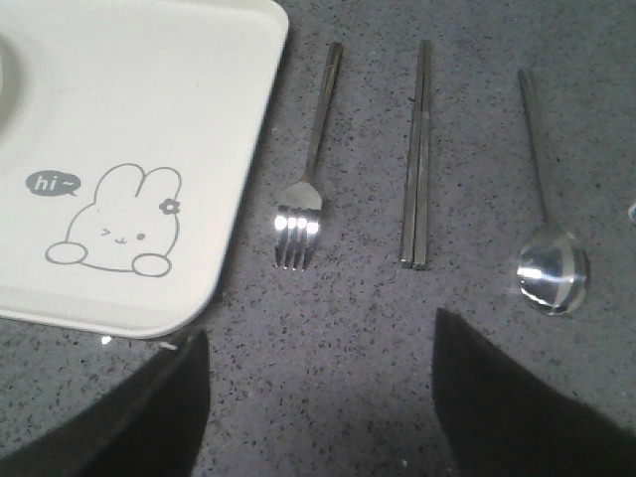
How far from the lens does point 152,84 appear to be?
334mm

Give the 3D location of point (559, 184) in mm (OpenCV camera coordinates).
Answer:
(147, -26, 296)

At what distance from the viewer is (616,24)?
0.377m

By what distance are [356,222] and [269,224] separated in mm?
50

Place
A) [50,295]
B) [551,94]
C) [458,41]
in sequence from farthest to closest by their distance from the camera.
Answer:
[458,41]
[551,94]
[50,295]

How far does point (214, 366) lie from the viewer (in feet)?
0.777

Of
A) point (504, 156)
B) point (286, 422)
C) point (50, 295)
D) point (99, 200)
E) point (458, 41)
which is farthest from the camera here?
point (458, 41)

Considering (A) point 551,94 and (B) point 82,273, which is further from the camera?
(A) point 551,94

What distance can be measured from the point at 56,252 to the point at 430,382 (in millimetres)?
207

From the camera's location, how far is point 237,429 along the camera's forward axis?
0.729 feet

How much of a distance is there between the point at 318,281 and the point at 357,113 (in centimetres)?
12.5

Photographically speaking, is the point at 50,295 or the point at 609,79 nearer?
the point at 50,295

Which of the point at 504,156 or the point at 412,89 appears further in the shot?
the point at 412,89

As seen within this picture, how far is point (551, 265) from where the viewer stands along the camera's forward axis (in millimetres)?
265

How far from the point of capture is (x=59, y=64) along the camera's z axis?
341 mm

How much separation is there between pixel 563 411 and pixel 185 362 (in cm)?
6.7

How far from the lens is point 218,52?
353 millimetres

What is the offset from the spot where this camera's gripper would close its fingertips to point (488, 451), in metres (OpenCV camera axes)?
(0.028, 0.008, -0.029)

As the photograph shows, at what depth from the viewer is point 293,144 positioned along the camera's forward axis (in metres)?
0.310

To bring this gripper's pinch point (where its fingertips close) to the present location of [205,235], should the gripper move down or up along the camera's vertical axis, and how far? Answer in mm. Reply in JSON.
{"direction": "up", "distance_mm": 27}

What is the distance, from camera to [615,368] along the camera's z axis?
0.781 ft

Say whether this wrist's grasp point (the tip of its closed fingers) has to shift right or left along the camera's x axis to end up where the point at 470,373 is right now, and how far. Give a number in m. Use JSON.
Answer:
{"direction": "right", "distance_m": 0.027}

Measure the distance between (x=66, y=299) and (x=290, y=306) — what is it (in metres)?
0.115

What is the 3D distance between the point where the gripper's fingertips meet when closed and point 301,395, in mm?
123

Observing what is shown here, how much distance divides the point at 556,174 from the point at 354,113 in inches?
5.13

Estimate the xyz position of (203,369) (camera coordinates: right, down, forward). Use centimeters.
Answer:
(-2.5, 3.2, 10.9)

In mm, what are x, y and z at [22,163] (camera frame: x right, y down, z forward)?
(-176, -38, 297)
